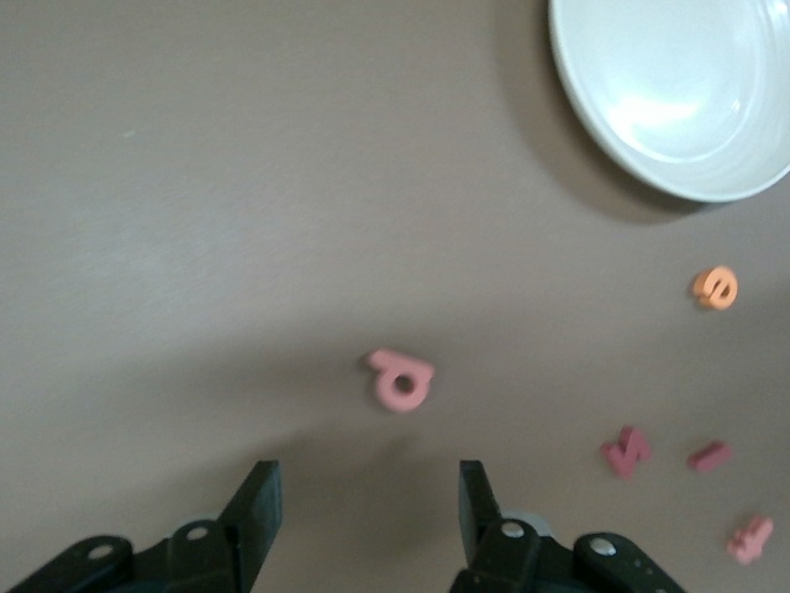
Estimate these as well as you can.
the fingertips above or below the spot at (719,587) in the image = above
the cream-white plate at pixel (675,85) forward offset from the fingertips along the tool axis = 13.9 centimeters
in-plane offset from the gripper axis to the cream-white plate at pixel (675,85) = right by 17.8 centimeters and up by 18.1 centimeters
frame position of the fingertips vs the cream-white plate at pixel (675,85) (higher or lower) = lower
